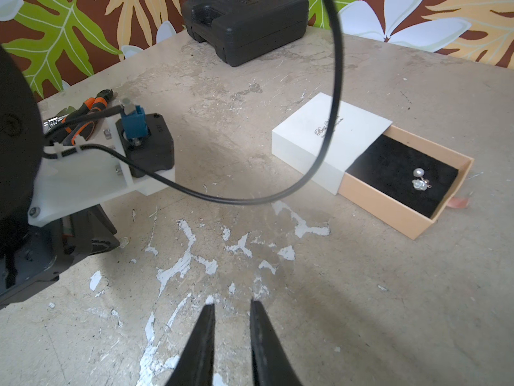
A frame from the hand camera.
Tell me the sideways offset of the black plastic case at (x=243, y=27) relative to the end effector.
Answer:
Right by 1.9 centimetres
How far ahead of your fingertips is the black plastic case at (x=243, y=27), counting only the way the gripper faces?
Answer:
39.7 centimetres
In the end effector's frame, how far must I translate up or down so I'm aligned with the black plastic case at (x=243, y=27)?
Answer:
Up by 16.0 centimetres
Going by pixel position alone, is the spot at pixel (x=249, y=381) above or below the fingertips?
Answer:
Below
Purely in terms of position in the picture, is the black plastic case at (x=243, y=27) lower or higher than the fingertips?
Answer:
Higher
